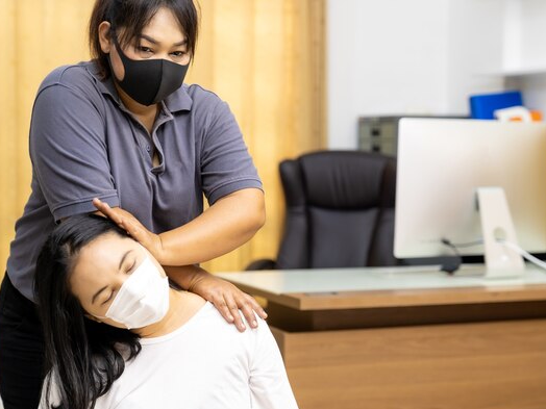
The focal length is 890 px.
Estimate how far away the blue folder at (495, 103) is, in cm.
444.1
